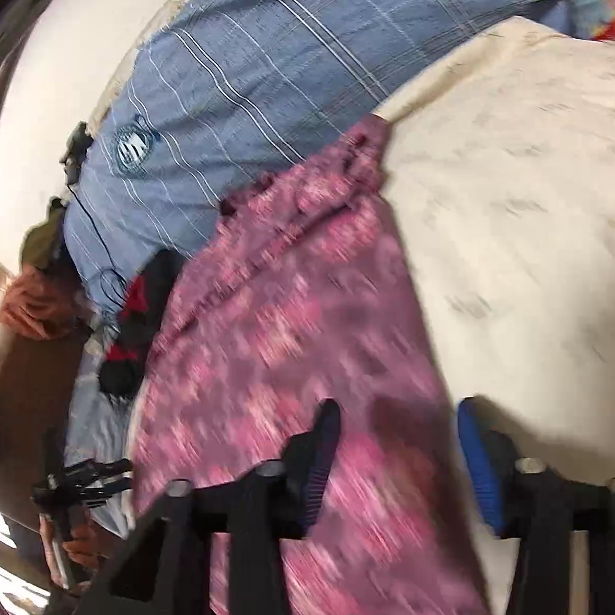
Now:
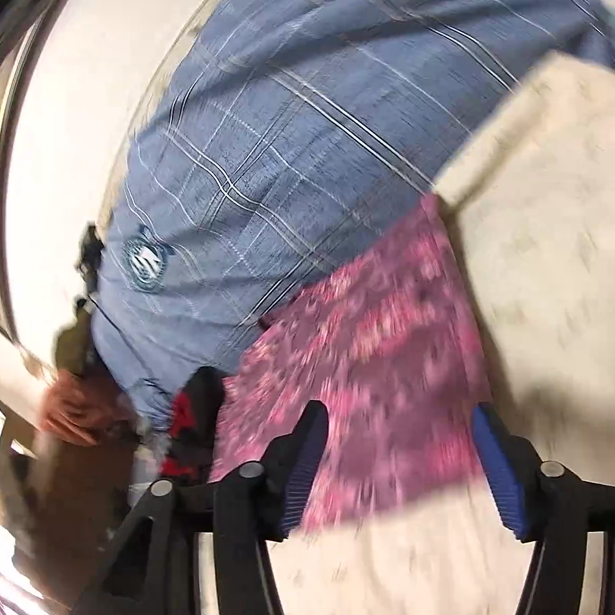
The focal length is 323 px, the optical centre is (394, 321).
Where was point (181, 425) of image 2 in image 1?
[131, 308]
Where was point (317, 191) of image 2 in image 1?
[295, 92]
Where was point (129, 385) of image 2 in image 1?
[89, 277]
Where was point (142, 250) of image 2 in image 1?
[132, 137]
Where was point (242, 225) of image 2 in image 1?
[227, 117]
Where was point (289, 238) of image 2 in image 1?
[265, 129]
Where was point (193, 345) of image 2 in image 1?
[158, 227]
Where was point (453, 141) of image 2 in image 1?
[414, 68]
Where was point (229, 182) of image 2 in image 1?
[224, 80]
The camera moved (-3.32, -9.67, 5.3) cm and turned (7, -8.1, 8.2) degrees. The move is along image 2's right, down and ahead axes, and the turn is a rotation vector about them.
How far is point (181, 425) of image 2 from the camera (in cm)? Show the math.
Match in image 1: (131, 308)
Lens distortion: too large to triangulate
Depth ≈ 51.0 cm
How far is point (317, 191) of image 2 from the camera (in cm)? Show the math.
Match in image 1: (295, 92)
Lens distortion: too large to triangulate
Depth ≈ 33.7 cm
